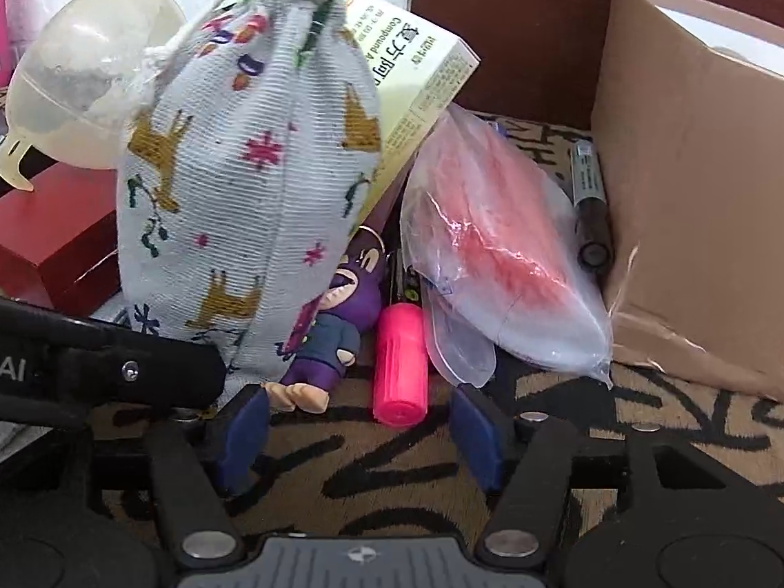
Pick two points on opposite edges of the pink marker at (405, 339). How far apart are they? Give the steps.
Actual span ≈ 1.6 cm
Endpoints: (376, 338), (424, 340)
Apparent span = √((424 - 376)² + (340 - 338)²) = 48 px
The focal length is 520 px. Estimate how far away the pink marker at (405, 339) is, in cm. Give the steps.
Depth = focal length × actual span / apparent span = 520 × 1.6 / 48 = 17.3 cm
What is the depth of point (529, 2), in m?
0.336
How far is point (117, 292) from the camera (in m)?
0.193
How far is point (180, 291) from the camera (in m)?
0.129
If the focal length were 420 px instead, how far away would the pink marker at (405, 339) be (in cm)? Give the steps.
Depth = focal length × actual span / apparent span = 420 × 1.6 / 48 = 14.0 cm
